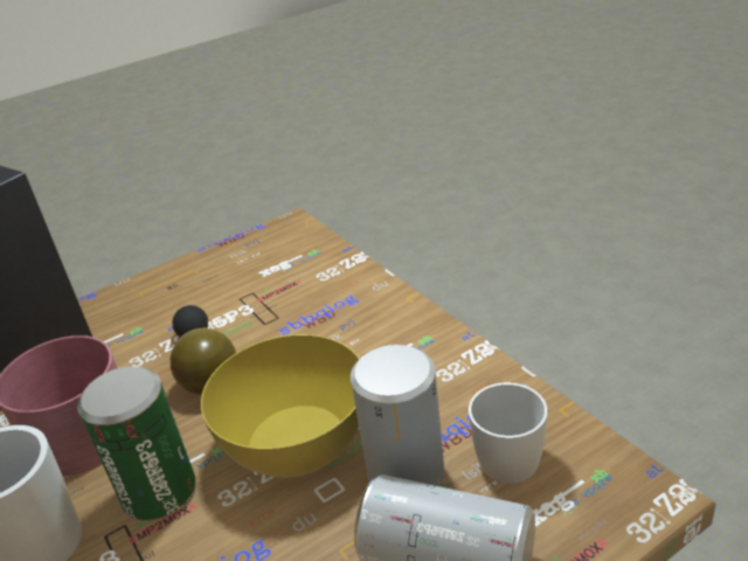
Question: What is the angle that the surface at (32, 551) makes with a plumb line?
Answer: About 4 degrees.

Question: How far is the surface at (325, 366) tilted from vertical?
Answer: About 20 degrees.

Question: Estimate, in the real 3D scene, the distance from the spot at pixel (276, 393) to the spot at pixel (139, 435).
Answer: About 16.8 centimetres.

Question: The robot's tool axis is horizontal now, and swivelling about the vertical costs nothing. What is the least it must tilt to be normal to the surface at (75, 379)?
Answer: About 1 degree.

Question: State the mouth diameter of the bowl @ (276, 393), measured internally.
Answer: About 14.3 centimetres.

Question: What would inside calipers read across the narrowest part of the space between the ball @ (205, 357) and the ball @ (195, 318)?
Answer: About 4.0 centimetres.

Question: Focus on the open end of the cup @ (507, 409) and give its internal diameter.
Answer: About 6.0 centimetres.

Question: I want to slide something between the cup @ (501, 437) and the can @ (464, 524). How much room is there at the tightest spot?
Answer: About 4.7 centimetres.

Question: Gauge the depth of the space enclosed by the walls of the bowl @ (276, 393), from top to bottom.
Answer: About 6.6 centimetres.

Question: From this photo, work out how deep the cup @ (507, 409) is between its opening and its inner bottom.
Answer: About 5.4 centimetres.

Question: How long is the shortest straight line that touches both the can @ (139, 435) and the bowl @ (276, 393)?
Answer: About 2.3 centimetres.

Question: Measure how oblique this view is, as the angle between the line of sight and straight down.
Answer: About 56 degrees.

